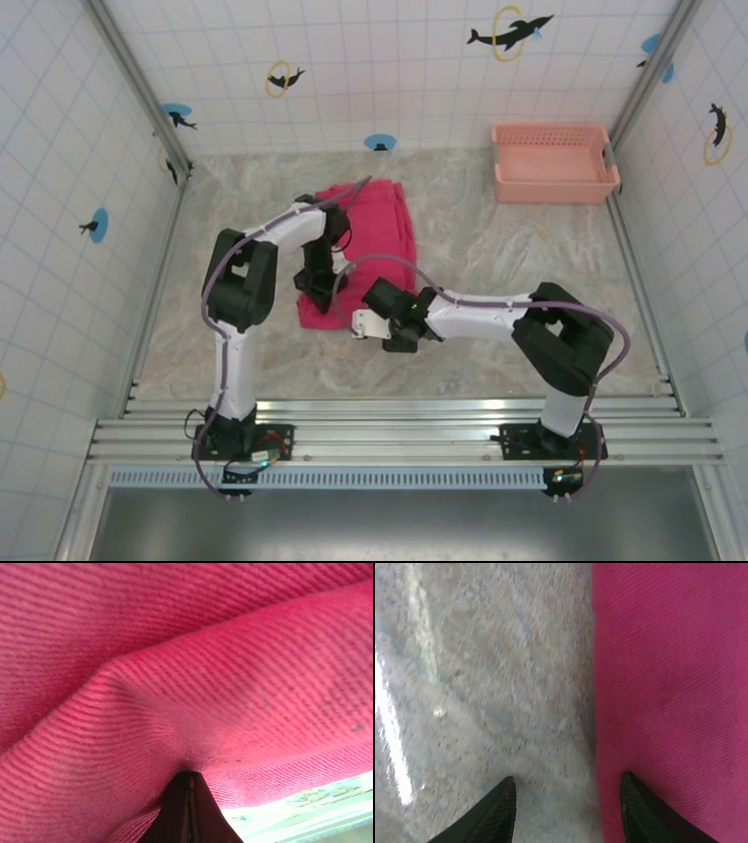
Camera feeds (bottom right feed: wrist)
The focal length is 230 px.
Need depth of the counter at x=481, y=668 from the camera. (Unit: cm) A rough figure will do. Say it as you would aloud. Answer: nine centimetres
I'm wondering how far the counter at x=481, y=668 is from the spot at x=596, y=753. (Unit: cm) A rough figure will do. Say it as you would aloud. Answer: six centimetres
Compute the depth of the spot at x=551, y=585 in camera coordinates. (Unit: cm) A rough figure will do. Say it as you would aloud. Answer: nine centimetres
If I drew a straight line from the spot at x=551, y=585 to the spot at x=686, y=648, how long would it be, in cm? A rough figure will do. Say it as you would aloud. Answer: five centimetres
